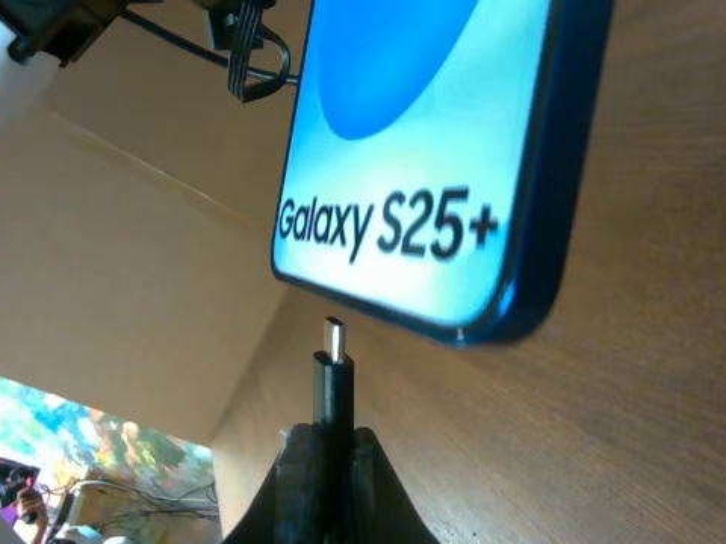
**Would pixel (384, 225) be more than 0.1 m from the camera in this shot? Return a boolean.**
False

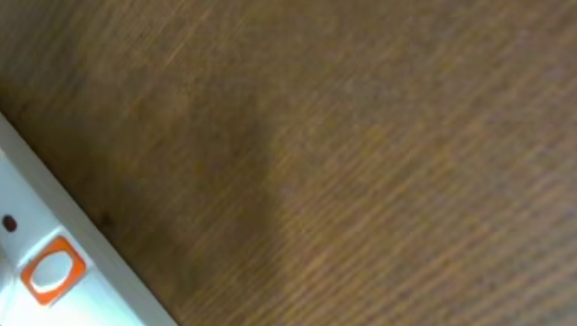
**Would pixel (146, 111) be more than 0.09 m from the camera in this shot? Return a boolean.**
True

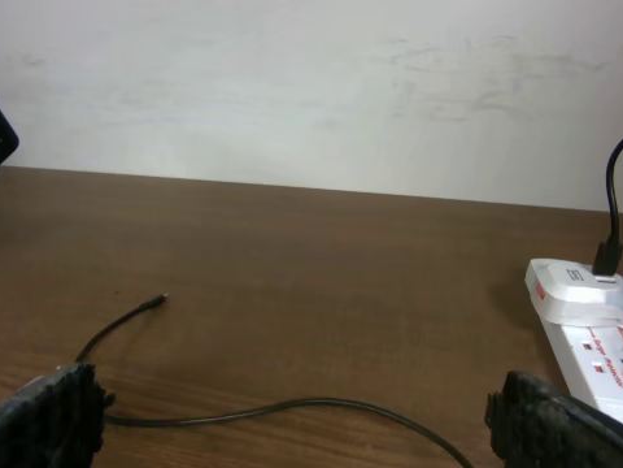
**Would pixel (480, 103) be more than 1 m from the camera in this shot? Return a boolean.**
False

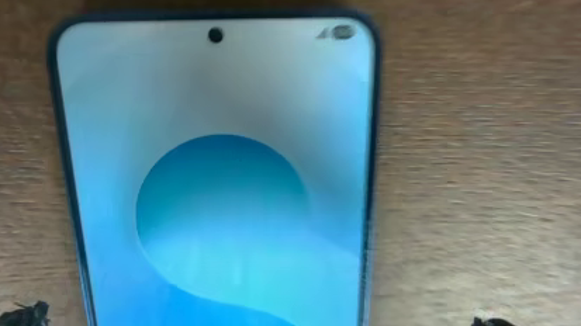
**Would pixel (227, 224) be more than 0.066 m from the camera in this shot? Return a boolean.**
True

